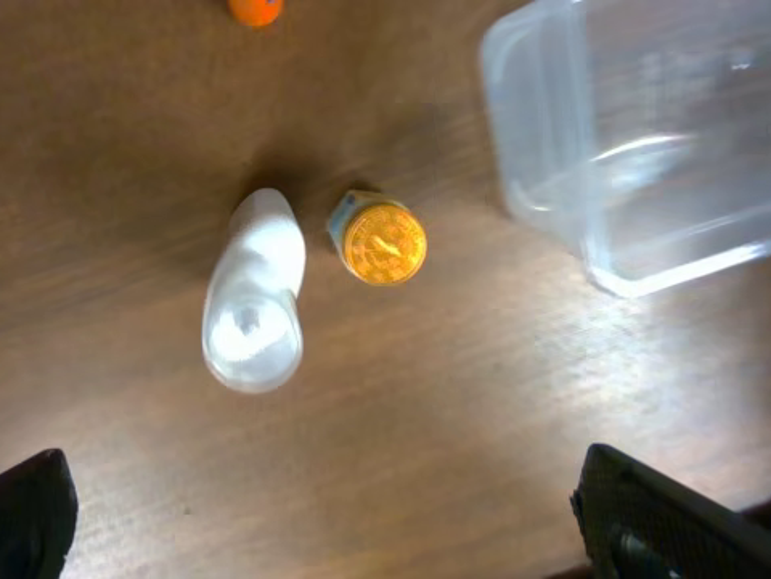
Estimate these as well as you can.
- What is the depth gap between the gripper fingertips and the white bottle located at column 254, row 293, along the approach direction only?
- About 7.7 cm.
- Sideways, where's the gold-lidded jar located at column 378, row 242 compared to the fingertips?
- Right by 2.2 cm.
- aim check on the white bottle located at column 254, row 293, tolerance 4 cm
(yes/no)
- Yes.
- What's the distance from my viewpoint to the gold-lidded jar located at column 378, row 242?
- About 24.4 cm.
